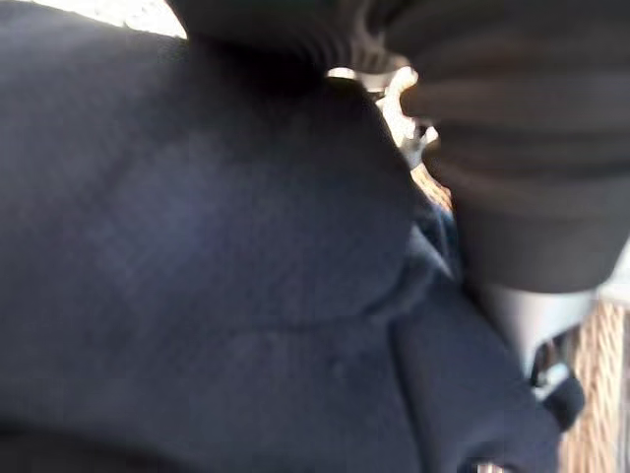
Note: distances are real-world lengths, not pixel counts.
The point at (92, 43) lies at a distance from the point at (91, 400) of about 121 mm.
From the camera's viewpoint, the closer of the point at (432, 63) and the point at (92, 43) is the point at (432, 63).
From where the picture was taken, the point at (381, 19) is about 70 mm away.
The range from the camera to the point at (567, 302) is 103 mm.
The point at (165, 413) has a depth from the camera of 90 mm.
